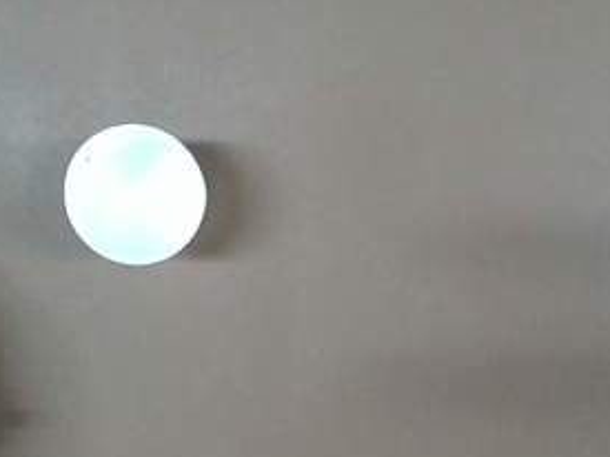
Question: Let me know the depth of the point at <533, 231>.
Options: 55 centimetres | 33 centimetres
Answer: 55 centimetres

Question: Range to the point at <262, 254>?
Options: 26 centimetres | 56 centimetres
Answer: 56 centimetres

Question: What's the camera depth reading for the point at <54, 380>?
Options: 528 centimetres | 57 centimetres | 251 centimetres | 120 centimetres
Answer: 57 centimetres

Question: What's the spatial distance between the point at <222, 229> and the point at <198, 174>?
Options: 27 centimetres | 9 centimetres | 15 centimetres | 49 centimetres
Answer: 9 centimetres

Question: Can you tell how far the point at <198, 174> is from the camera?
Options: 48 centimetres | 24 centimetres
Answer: 48 centimetres

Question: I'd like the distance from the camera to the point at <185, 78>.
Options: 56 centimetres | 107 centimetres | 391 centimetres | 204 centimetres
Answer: 56 centimetres

